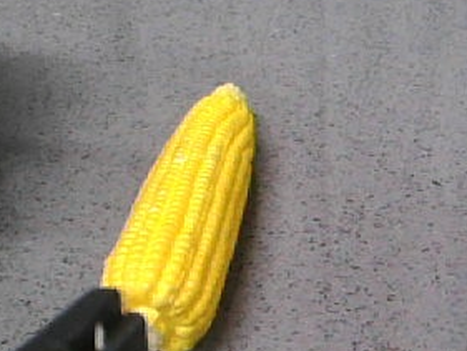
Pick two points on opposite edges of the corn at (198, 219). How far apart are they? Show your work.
Physical size ≈ 4.7 cm
Edges: (135, 202), (237, 231)
Apparent size = sqrt((237 - 135)^2 + (231 - 202)^2) = 106 px
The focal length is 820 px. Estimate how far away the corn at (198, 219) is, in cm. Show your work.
Depth = focal length * physical size / apparent size = 820 * 4.7 / 106 = 36.4 cm
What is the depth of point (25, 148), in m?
0.47
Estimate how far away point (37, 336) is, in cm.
9.8
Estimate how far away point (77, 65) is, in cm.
54.3
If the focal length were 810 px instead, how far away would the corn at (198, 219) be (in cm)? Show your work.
Depth = focal length * physical size / apparent size = 810 * 4.7 / 106 = 35.9 cm
